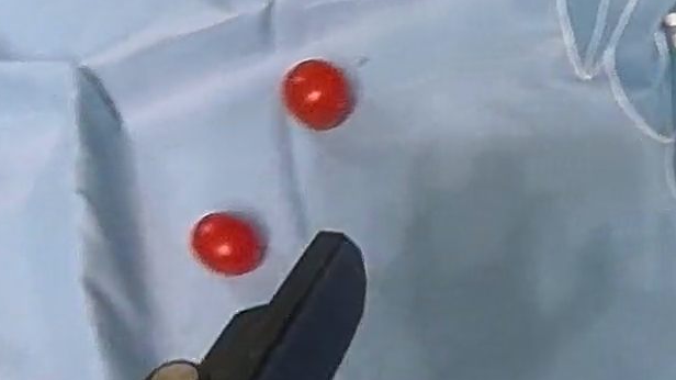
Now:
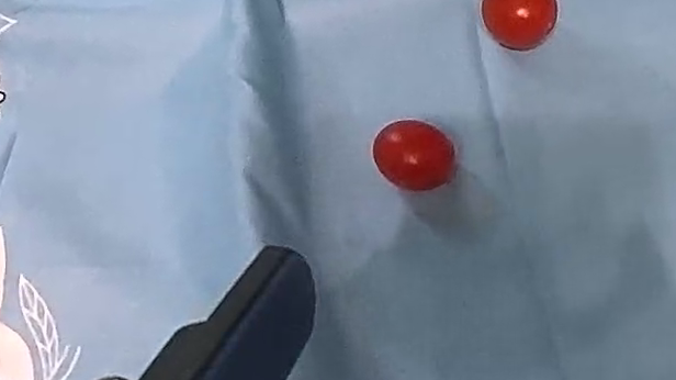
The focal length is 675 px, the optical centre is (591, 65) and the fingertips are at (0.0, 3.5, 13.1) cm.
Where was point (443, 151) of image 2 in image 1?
[252, 237]
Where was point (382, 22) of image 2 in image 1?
[200, 118]
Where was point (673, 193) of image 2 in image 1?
[468, 256]
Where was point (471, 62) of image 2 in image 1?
[278, 146]
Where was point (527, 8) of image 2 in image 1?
[319, 90]
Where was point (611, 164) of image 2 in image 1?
[408, 232]
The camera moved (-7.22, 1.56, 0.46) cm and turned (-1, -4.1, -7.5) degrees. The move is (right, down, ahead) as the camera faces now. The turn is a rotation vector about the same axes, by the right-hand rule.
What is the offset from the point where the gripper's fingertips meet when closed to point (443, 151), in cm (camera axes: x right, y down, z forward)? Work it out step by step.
Match in image 1: (252, 237)
Lens distortion: too large to triangulate
Estimated depth ≈ 23.7 cm
Right of the camera = (x - centre x) · depth / focal length = (443 - 591) · 23.7 / 675 = -5.2 cm
Down from the camera = (y - centre y) · depth / focal length = (151 - 65) · 23.7 / 675 = 3.0 cm
From the fingertips = (right, down, depth) - fingertips = (-5.2, 3.0, 23.7) - (0.0, 3.5, 13.1) = (-5.2, -0.5, 10.6) cm
If I closed now, would that point be between the fingertips? no
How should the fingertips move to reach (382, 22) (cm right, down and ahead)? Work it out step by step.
Match in image 1: (200, 118)
Lens distortion: too large to triangulate
Estimated depth ≈ 28.5 cm
Right of the camera ≈ -9.2 cm
Down from the camera ≈ -1.9 cm
From the fingertips = (right, down, depth) - fingertips = (-9.2, -1.9, 28.5) - (0.0, 3.5, 13.1) = (-9.2, -5.4, 15.4) cm
If I closed now, would that point be between the fingertips? no
